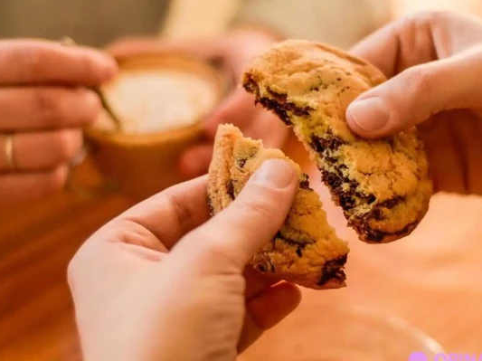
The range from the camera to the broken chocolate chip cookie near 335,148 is 39.4cm.
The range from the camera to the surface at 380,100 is 39.3cm.
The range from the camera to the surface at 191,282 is 34.1cm.
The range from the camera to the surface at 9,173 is 52.0cm.
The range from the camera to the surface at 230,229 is 35.2cm.
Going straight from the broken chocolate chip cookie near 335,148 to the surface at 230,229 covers 6.4cm.
